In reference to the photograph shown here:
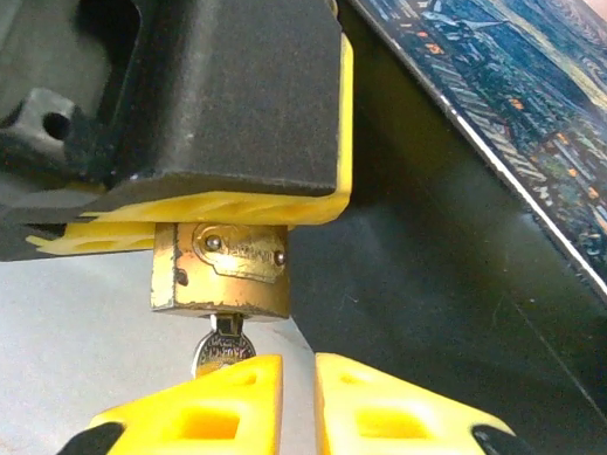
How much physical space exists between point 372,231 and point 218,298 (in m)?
0.048

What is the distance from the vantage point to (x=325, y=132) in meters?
0.079

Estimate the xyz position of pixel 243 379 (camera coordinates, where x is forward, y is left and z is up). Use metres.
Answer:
(0.080, 0.010, -0.026)

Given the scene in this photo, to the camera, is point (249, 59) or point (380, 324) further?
point (380, 324)

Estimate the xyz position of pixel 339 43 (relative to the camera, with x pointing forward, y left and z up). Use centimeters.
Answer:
(8.9, -0.7, 3.6)

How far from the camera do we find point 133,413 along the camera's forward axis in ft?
0.221

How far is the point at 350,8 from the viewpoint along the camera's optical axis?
106mm

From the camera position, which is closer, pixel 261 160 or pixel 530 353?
pixel 261 160

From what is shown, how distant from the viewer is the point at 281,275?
9.5 cm

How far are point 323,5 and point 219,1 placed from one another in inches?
1.19

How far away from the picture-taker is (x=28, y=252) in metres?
0.079

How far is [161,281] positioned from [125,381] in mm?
65

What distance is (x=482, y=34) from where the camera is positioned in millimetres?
132

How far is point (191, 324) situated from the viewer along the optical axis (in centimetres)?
14.6

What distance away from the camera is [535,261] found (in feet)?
0.285

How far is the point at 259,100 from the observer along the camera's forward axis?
0.215 ft

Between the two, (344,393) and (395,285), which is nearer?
(344,393)

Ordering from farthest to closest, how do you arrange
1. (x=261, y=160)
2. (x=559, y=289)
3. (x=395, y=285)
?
(x=395, y=285), (x=559, y=289), (x=261, y=160)

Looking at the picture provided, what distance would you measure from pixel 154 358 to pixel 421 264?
0.273 ft

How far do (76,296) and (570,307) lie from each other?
0.418 ft

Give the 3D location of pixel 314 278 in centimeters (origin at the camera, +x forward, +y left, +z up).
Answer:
(14.1, -0.3, -1.6)

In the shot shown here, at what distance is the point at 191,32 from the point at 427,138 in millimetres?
57

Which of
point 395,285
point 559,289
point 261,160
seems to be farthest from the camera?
point 395,285
